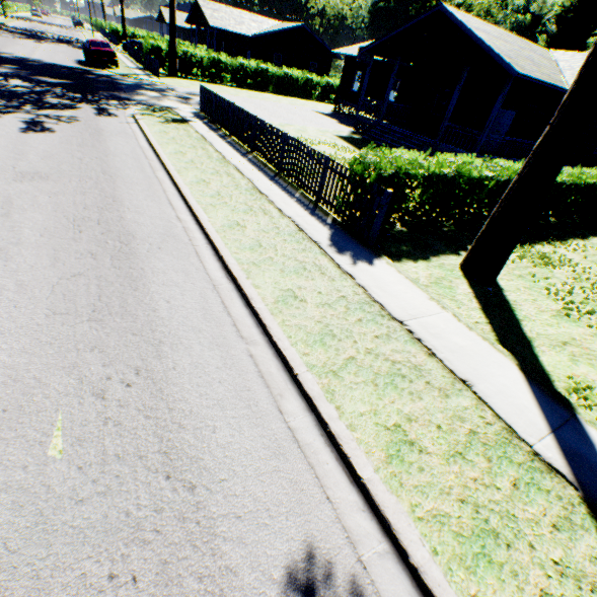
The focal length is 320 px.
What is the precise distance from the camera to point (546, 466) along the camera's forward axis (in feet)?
11.6

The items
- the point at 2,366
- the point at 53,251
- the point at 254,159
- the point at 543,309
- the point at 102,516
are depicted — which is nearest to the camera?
the point at 102,516

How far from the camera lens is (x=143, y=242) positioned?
232 inches

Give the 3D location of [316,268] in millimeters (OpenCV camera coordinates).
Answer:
(344, -569, 6121)

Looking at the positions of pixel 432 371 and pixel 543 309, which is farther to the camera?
pixel 543 309

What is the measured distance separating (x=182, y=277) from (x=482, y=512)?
15.9 ft

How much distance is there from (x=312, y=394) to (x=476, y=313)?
4.05 metres

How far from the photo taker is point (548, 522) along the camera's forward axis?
304 centimetres

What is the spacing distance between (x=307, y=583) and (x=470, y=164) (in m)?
10.5

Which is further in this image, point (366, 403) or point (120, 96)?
point (120, 96)

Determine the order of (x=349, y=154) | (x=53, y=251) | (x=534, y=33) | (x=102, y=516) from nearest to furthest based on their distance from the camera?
(x=102, y=516) < (x=53, y=251) < (x=349, y=154) < (x=534, y=33)

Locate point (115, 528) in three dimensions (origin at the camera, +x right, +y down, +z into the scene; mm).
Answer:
(-1413, 1773, 2462)

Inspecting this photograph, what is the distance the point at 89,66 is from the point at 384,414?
108 ft

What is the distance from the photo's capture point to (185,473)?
9.45 ft

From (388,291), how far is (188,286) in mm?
3494

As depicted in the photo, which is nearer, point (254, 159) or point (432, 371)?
point (432, 371)

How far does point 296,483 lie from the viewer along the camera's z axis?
118 inches

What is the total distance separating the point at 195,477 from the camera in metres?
2.87

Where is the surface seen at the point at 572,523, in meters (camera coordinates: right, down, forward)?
(2.61, 2.15, 3.08)

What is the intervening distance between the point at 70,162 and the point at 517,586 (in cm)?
1113

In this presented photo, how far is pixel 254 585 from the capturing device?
2.36m

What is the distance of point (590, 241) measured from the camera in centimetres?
1159

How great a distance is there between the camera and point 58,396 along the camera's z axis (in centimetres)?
322
